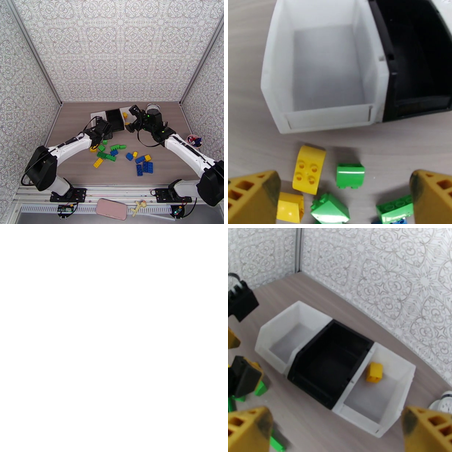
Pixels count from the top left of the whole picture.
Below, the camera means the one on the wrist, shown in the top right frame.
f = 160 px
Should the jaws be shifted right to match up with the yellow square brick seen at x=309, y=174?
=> No.
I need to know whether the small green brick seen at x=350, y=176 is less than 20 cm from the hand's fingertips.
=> Yes.
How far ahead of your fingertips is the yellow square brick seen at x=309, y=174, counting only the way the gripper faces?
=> 55 mm.
